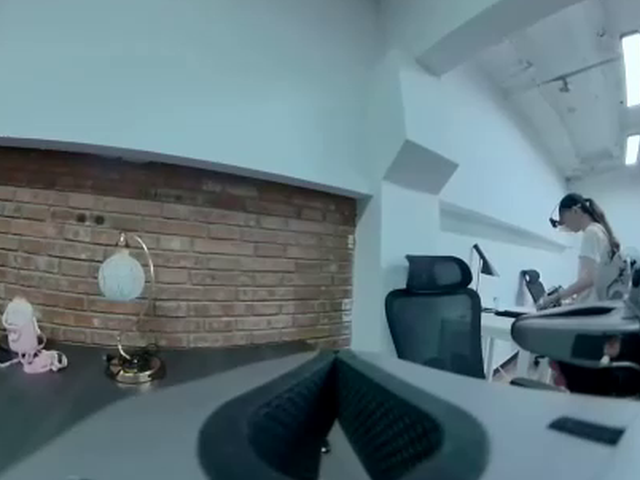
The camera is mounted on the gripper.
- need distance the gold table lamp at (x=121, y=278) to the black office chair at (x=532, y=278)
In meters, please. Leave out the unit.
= 3.331
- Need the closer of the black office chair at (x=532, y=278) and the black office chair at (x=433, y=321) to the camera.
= black office chair at (x=433, y=321)
